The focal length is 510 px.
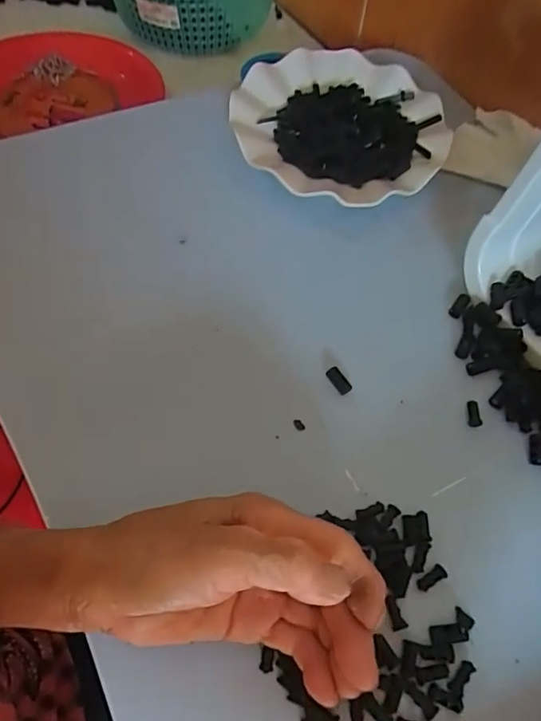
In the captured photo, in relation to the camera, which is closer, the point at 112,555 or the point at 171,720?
the point at 112,555

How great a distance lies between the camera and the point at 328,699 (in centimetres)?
21.8

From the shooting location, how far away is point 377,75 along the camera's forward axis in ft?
1.475

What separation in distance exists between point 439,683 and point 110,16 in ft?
2.655

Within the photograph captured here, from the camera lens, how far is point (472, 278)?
355 millimetres

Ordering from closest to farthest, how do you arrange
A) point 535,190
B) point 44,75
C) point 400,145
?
point 535,190
point 400,145
point 44,75

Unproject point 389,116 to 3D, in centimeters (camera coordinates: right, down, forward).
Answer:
(10.3, -21.1, 43.8)

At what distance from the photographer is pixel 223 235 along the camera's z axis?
0.475 meters

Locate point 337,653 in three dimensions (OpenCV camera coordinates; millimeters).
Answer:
(29, 126, 218)

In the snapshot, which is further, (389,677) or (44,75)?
(44,75)

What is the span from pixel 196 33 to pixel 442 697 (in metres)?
0.684

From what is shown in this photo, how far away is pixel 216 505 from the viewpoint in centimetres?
23.1

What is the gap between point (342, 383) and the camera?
0.326 meters

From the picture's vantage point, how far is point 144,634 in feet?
0.739

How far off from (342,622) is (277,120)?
0.380m

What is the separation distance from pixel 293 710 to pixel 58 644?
0.716ft

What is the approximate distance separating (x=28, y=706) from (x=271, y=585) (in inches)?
9.20

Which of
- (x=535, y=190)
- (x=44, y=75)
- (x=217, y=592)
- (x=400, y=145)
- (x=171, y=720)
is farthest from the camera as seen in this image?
(x=44, y=75)

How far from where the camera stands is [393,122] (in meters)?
0.434

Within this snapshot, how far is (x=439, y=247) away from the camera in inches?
15.48

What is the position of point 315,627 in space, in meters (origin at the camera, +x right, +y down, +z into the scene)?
(0.021, 0.126, 0.239)

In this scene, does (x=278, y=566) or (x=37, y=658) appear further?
(x=37, y=658)
